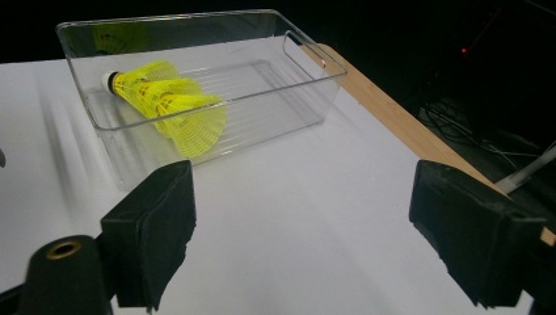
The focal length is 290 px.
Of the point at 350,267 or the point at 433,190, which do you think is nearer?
the point at 433,190

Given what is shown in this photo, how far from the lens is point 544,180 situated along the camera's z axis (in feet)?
4.805

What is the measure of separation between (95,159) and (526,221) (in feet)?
1.016

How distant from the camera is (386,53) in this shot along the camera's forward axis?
1371mm

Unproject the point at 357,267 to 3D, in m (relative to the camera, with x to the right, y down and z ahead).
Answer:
(0.072, 0.099, 0.255)

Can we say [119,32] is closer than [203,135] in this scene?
No

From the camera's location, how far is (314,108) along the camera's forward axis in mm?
335

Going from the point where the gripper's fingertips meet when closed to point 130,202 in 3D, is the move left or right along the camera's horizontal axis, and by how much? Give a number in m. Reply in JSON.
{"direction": "left", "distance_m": 0.044}

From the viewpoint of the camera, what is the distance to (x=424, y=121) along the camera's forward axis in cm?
162.2

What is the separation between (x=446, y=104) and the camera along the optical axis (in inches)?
70.99

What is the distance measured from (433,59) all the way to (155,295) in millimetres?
1557

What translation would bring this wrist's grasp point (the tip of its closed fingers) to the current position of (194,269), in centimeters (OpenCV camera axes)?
(-7.4, 8.3, 11.3)

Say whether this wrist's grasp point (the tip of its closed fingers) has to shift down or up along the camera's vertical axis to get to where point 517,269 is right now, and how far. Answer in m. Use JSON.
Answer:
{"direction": "down", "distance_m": 0.019}

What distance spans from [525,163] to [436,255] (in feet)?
5.581

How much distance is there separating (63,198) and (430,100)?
1893mm

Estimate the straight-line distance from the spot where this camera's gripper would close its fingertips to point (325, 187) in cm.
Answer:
20.3

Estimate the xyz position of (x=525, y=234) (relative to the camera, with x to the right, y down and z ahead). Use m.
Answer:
(0.053, 0.017, 0.061)

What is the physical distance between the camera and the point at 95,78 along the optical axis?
0.326m

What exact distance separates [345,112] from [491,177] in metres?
1.418

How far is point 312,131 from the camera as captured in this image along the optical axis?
0.363 m

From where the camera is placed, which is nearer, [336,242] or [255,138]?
[336,242]

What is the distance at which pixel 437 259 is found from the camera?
0.278m

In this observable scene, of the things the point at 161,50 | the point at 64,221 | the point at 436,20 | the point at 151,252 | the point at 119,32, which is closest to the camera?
the point at 151,252

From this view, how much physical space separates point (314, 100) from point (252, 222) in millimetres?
152

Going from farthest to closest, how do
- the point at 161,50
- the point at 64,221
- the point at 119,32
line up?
the point at 161,50 > the point at 119,32 > the point at 64,221

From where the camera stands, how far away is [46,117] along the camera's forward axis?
290 mm

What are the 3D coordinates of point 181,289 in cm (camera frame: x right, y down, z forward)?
(-7.2, 10.0, 21.4)
